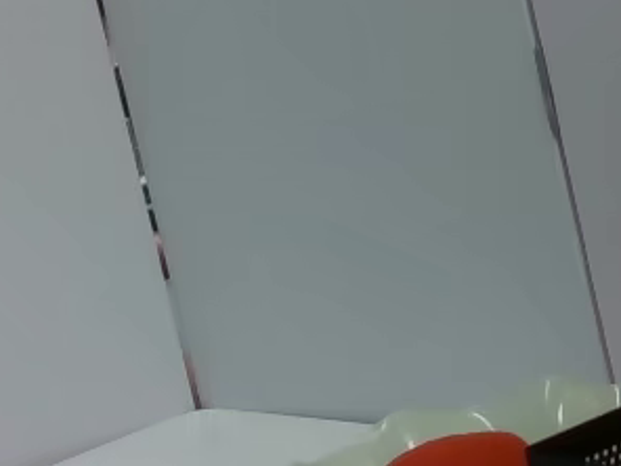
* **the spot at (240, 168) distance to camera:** 87 centimeters
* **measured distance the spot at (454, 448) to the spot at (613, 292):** 19 centimeters
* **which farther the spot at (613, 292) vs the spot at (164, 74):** the spot at (164, 74)
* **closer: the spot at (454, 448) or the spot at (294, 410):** the spot at (454, 448)
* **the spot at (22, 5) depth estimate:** 91 centimeters
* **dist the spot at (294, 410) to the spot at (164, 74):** 26 centimeters
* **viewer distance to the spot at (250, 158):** 85 centimeters
